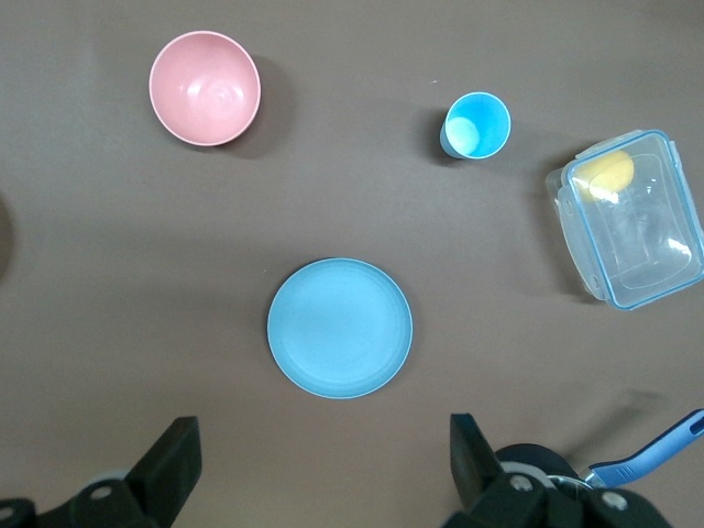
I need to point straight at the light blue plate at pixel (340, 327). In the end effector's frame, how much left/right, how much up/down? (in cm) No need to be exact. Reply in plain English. The alignment correction needed for the light blue plate at pixel (340, 327) in the end effector's frame is 1cm to the left and 8cm down.
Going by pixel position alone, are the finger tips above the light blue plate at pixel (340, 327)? No.
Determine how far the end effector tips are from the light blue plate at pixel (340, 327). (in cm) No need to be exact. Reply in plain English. The Euclidean distance from the gripper fingertips to the light blue plate is 44cm.
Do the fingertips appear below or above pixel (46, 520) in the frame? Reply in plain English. The fingertips appear above pixel (46, 520) in the frame.
